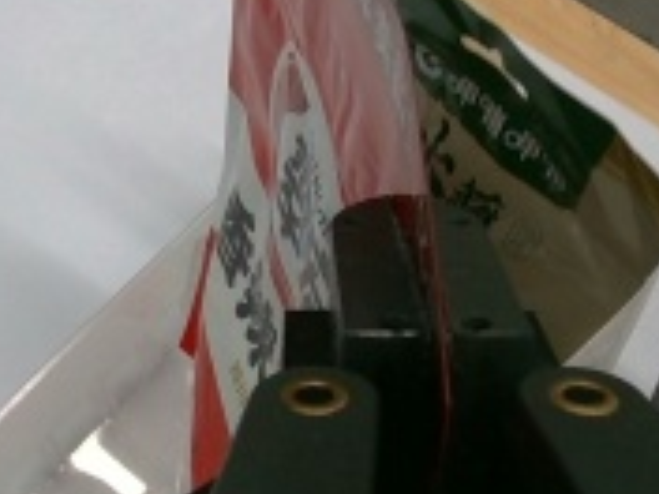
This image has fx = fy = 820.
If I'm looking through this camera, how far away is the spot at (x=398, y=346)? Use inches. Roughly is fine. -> 3 in
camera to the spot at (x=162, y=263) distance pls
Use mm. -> 287 mm
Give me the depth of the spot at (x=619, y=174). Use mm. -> 193 mm
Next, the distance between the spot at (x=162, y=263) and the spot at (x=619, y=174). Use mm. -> 160 mm
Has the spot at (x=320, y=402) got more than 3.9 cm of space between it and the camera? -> Yes
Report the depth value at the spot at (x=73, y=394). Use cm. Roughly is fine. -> 28 cm
